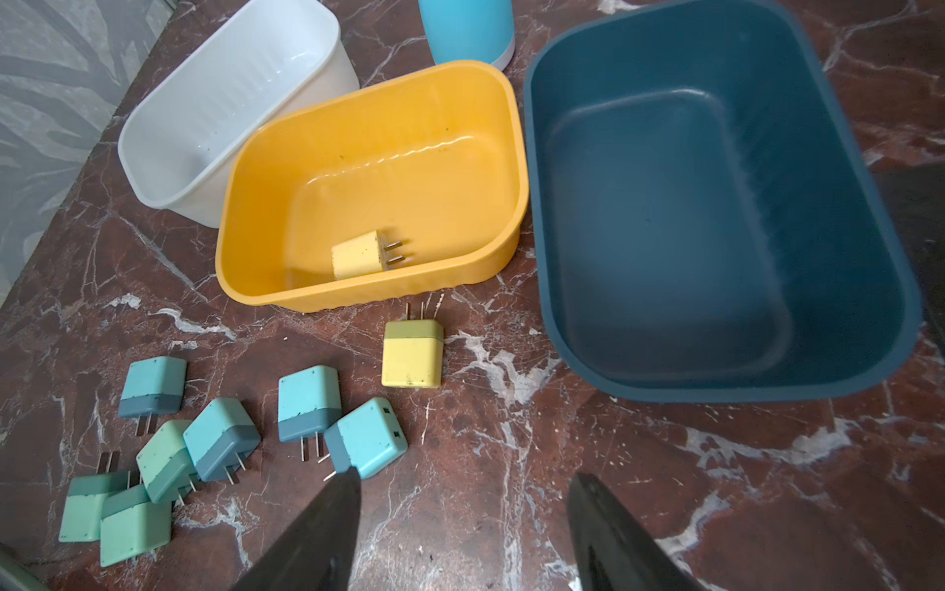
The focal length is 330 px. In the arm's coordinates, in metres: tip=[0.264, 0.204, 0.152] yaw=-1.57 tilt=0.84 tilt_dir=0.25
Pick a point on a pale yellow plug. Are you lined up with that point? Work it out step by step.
Pale yellow plug: at (359, 257)
Where the gripper would land if lowered straight down: (519, 450)
Gap right in the picture ≈ -0.119 m
Gap up in the picture ≈ 0.134 m
Picture right, in the arm's axes = (cos(yaw), sin(yaw)) = (cos(-1.57), sin(-1.57)) = (0.001, -1.000)
Picture up, in the arm's axes = (-sin(yaw), cos(yaw)) = (1.000, 0.001)
Move = gap right × picture right + gap up × picture up = -0.119 × (0.001, -1.000) + 0.134 × (1.000, 0.001) = (0.134, 0.119) m
New position = tip + move = (0.264, 0.204) + (0.134, 0.119) = (0.398, 0.323) m
Distance to move = √(0.134² + 0.119²) = 0.179 m
Lined up (within 0.02 m)? 0.179 ≥ 0.02, so no
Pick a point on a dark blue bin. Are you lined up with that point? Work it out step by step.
Dark blue bin: at (726, 279)
Where the gripper would land if lowered straight down: (519, 450)
Gap right in the picture ≈ 0.144 m
Gap up in the picture ≈ 0.102 m
Picture right, in the arm's axes = (cos(yaw), sin(yaw)) = (cos(-1.57), sin(-1.57)) = (0.001, -1.000)
Picture up, in the arm's axes = (-sin(yaw), cos(yaw)) = (1.000, 0.001)
Move = gap right × picture right + gap up × picture up = 0.144 × (0.001, -1.000) + 0.102 × (1.000, 0.001) = (0.102, -0.144) m
New position = tip + move = (0.264, 0.204) + (0.102, -0.144) = (0.366, 0.060) m
Distance to move = √(0.102² + (-0.144)²) = 0.176 m
Lined up (within 0.02 m)? 0.176 ≥ 0.02, so no
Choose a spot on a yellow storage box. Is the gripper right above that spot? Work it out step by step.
Yellow storage box: at (401, 161)
Where the gripper would land if lowered straight down: (519, 450)
Gap right in the picture ≈ -0.101 m
Gap up in the picture ≈ 0.240 m
Picture right, in the arm's axes = (cos(yaw), sin(yaw)) = (cos(-1.57), sin(-1.57)) = (0.001, -1.000)
Picture up, in the arm's axes = (-sin(yaw), cos(yaw)) = (1.000, 0.001)
Move = gap right × picture right + gap up × picture up = -0.101 × (0.001, -1.000) + 0.240 × (1.000, 0.001) = (0.240, 0.101) m
New position = tip + move = (0.264, 0.204) + (0.240, 0.101) = (0.504, 0.305) m
Distance to move = √(0.240² + 0.101²) = 0.260 m
Lined up (within 0.02 m)? 0.260 ≥ 0.02, so no
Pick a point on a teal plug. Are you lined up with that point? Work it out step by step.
Teal plug: at (365, 442)
Where the gripper would land if lowered straight down: (519, 450)
Gap right in the picture ≈ -0.102 m
Gap up in the picture ≈ 0.004 m
Picture right, in the arm's axes = (cos(yaw), sin(yaw)) = (cos(-1.57), sin(-1.57)) = (0.001, -1.000)
Picture up, in the arm's axes = (-sin(yaw), cos(yaw)) = (1.000, 0.001)
Move = gap right × picture right + gap up × picture up = -0.102 × (0.001, -1.000) + 0.004 × (1.000, 0.001) = (0.004, 0.102) m
New position = tip + move = (0.264, 0.204) + (0.004, 0.102) = (0.268, 0.306) m
Distance to move = √(0.004² + 0.102²) = 0.102 m
Lined up (within 0.02 m)? 0.102 ≥ 0.02, so no
